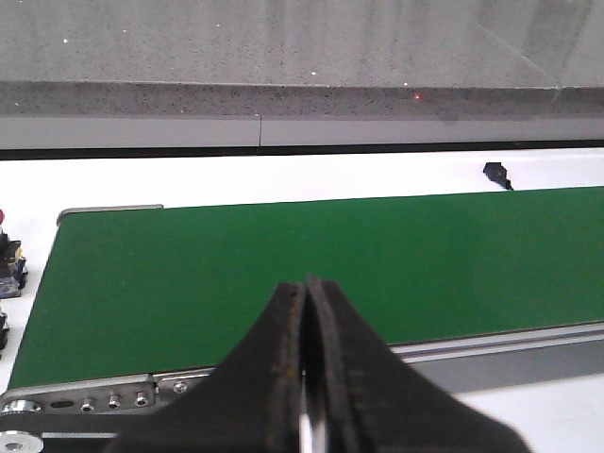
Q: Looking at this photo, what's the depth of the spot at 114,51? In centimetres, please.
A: 55.8cm, roughly.
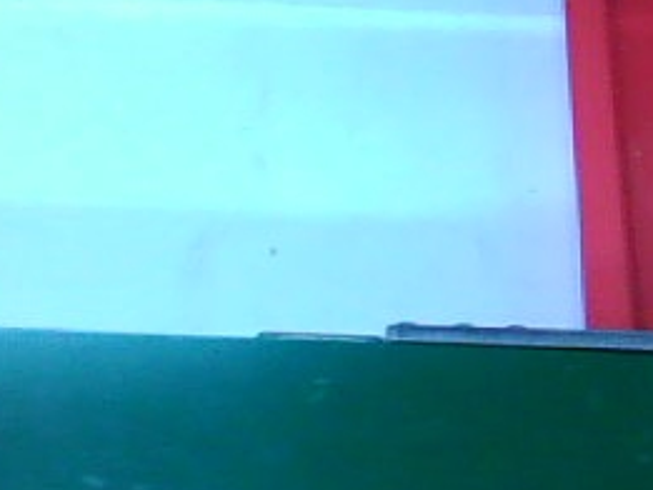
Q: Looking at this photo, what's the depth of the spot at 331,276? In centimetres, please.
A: 39.5cm, roughly.
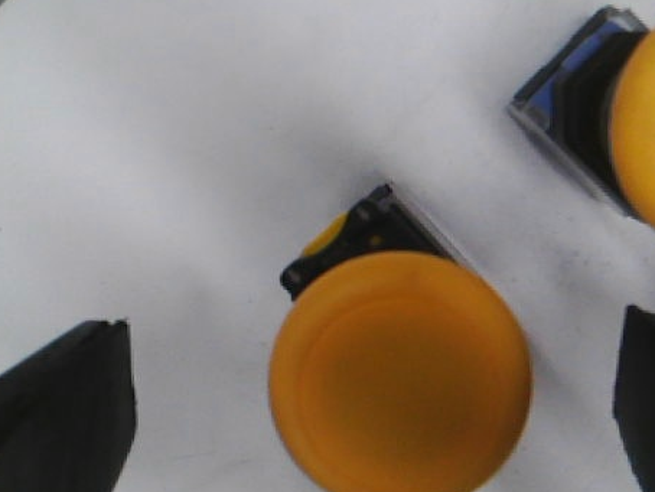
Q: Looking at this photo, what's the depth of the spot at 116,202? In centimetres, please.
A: 17.9cm, roughly.
